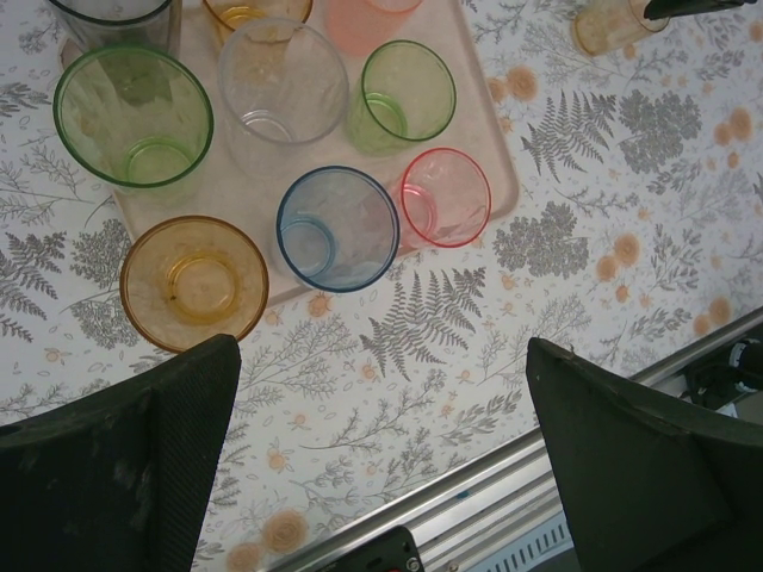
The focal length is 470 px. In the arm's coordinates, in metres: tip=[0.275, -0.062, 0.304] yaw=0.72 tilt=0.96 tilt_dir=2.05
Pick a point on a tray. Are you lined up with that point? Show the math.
Tray: at (231, 197)
Where the gripper would land if lowered vertically: (279, 324)
Error right in the image: about -0.045 m
Error up in the image: about 0.113 m
Image right, in the arm's axes = (cos(yaw), sin(yaw)) = (cos(0.72), sin(0.72)) = (0.752, 0.659)
Image up, in the arm's axes = (-sin(yaw), cos(yaw)) = (-0.659, 0.752)
Move = error right * image right + error up * image up = -0.045 * (0.752, 0.659) + 0.113 * (-0.659, 0.752) = (-0.108, 0.055) m
Target = tip + move = (0.275, -0.062) + (-0.108, 0.055) = (0.167, -0.007) m
Length of the move = sqrt((-0.108)^2 + 0.055^2) = 0.121 m
Lined up (within 0.02 m)? 0.121 >= 0.02, so no
